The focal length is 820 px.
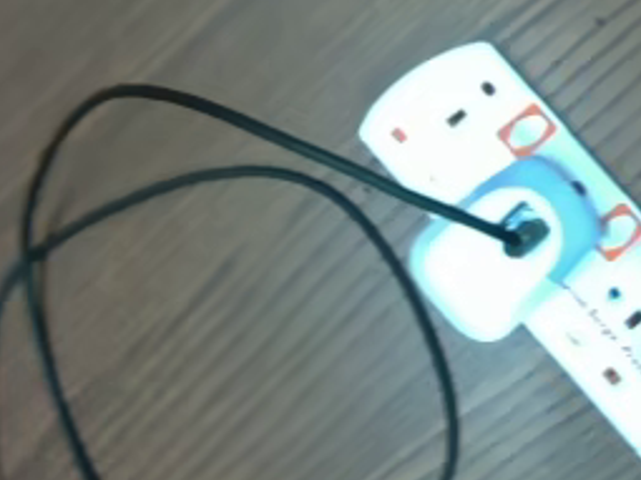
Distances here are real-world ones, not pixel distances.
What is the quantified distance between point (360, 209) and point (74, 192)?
0.461 ft

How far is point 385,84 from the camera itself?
36.3cm

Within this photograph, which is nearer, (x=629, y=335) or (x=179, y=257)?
(x=629, y=335)

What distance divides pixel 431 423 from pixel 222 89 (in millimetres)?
178

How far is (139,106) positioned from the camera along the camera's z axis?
1.330 feet

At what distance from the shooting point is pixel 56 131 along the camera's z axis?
42.1cm

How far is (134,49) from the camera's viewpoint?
405 millimetres

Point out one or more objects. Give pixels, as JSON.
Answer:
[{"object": "plug", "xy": [491, 247]}]

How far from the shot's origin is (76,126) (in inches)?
16.43

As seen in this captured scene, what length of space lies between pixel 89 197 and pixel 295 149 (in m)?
0.107

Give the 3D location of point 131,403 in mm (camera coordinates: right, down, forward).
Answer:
(-86, 78, 415)

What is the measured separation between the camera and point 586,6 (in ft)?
1.085

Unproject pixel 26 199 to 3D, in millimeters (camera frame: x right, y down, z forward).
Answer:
(-135, -19, 429)

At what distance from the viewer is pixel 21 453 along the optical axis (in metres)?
0.437

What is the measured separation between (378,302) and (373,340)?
0.68 inches

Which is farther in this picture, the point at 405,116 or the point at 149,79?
the point at 149,79

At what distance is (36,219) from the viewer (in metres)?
0.427

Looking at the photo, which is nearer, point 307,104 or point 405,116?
point 405,116
